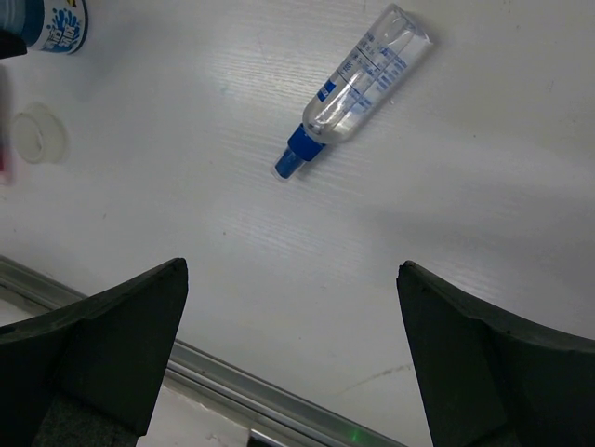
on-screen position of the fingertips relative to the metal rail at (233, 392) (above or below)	above
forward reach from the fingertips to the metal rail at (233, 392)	1.0 inches
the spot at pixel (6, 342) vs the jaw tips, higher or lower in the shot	lower
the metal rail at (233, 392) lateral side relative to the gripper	left
